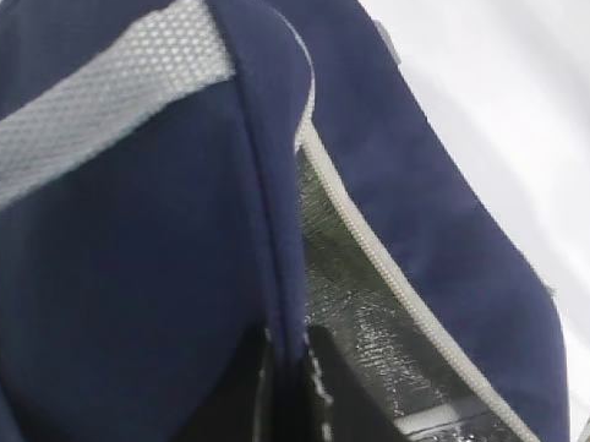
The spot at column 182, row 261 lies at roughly eleven centimetres from the camera.
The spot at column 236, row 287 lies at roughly eleven centimetres from the camera.
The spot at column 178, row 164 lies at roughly eleven centimetres from the camera.
